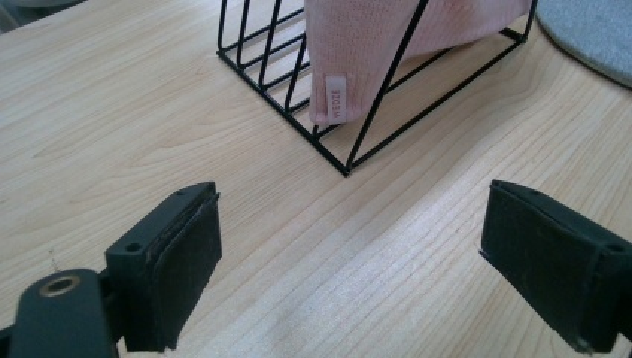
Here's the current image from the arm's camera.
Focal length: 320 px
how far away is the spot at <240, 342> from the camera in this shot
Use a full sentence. From the viewpoint of this photo, the spot at <240, 342> is 0.151 m away.
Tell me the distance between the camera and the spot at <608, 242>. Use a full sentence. Seen from the camera, the spot at <608, 242> lies at a depth of 0.063 m.
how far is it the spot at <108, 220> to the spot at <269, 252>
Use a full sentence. The spot at <269, 252> lies at a distance from the spot at <108, 220> of about 0.101 m.
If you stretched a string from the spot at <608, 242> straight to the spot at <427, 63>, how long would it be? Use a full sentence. The real-world distance between the spot at <608, 242> and the spot at <427, 63> is approximately 0.210 m.
